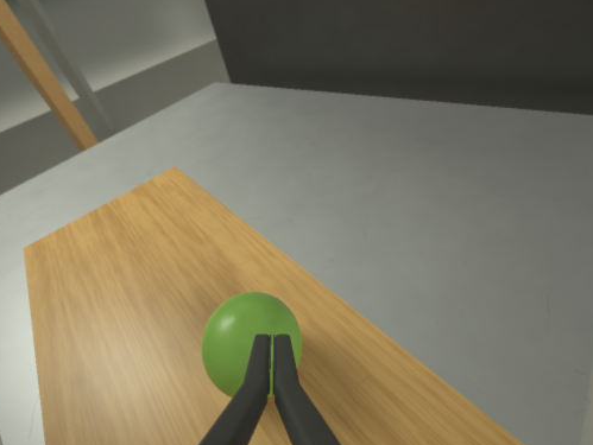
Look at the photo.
### Is the ball at column 238, row 337 or is point column 410, row 208 the farther one from the camera?
Point column 410, row 208 is farther.

### Which sits closer to the camera, point column 235, row 189 or point column 271, row 70, in this frame?
Point column 235, row 189, by the look of it.

### i need the depth for point column 172, row 202
Approximately 41.7 cm.

### i need the depth for point column 30, row 239
Somewhere near 41.8 cm.

